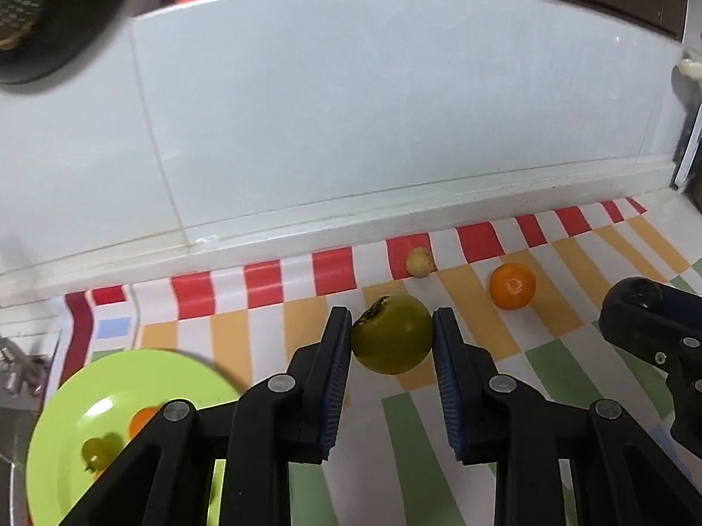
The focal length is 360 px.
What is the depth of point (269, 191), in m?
0.29
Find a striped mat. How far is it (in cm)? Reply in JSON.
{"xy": [557, 355], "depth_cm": 25.3}
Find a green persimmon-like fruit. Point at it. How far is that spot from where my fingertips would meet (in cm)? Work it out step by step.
Where the fingertips would meet: pixel (390, 320), depth ≈ 13.1 cm
Green persimmon-like fruit: pixel (393, 342), depth ≈ 11.2 cm
Ahead = object depth − fingertip depth = 11.2 − 13.1 = -1.9 cm
Right of the fingertips ≈ 0.1 cm
Down from the fingertips ≈ 0.3 cm
Straight-line distance = √(ahead² + right² + down²) = √((-1.9)² + 0.1² + 0.3²) = 1.9 cm
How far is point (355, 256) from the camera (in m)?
0.33
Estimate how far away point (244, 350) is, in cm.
25.6
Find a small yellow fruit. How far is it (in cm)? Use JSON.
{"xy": [420, 261], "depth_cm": 31.7}
